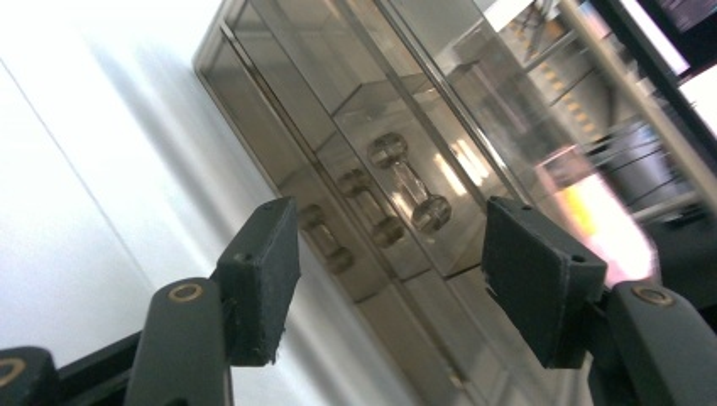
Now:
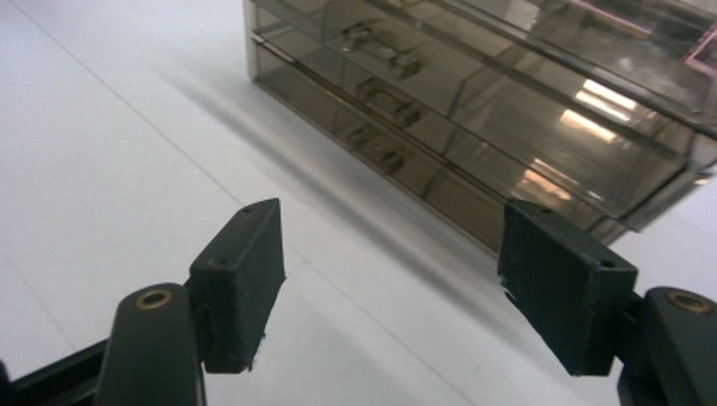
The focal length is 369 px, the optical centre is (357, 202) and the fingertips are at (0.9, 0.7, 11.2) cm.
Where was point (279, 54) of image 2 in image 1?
[243, 57]
